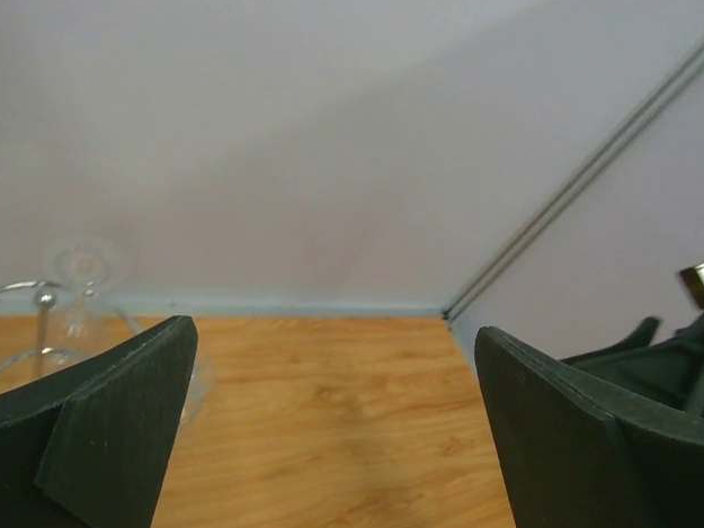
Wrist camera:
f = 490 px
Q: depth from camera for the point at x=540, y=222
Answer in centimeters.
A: About 95.2 cm.
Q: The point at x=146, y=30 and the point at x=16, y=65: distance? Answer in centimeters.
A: About 12.1 cm.
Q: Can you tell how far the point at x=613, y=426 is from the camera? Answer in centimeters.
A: About 7.5 cm.
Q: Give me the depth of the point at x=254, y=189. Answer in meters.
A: About 0.646 m.
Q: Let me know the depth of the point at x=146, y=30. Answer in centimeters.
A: About 45.2 cm.
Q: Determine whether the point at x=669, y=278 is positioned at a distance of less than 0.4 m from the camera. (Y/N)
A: N.
